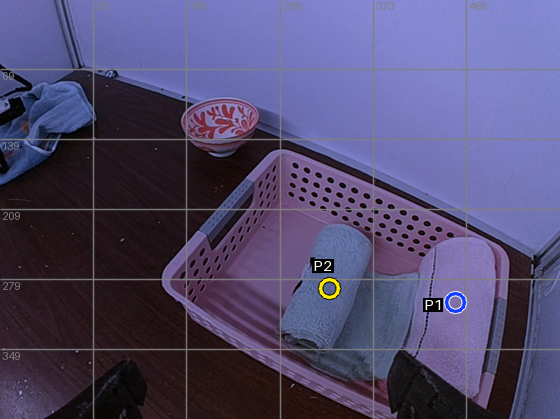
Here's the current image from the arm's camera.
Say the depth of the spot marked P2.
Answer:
284 mm
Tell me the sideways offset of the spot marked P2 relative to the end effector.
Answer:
59 mm right
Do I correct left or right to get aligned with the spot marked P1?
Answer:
Right
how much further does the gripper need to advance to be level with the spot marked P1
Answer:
126 mm
